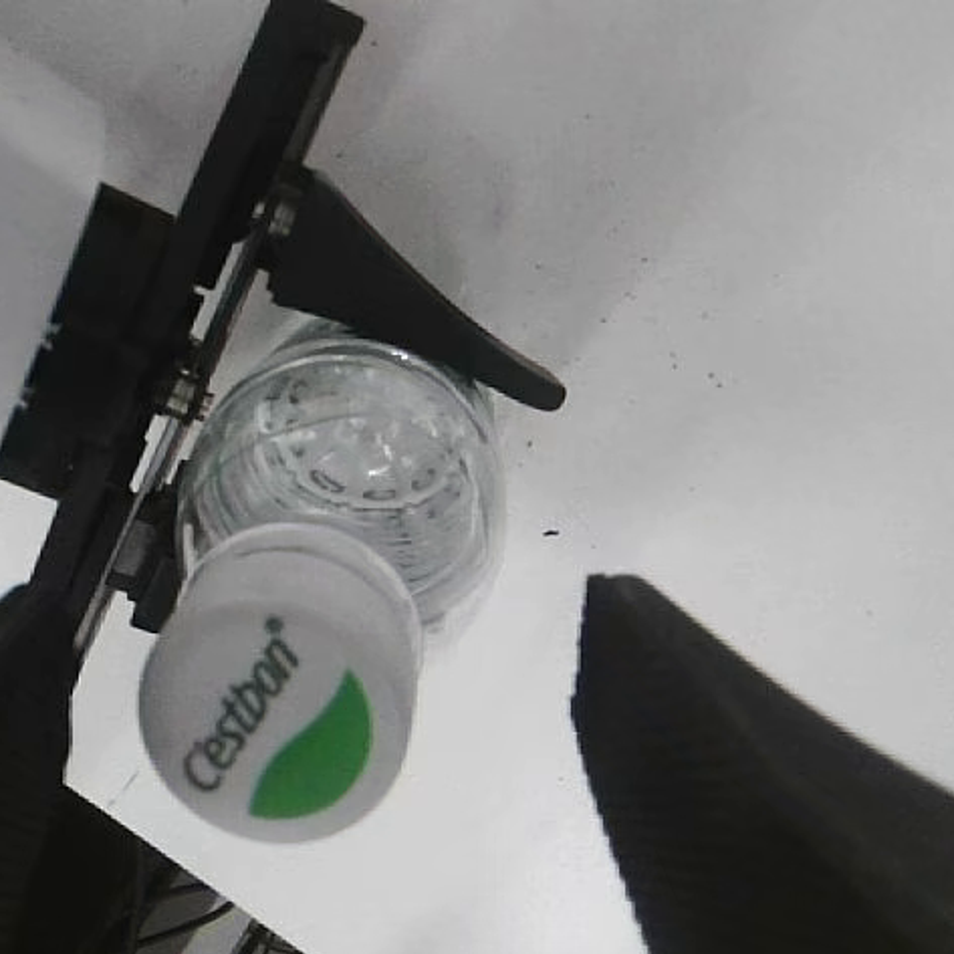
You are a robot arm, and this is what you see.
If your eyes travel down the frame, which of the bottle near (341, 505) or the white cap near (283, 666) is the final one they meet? The white cap.
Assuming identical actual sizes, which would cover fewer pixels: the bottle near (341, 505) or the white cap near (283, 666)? The bottle.
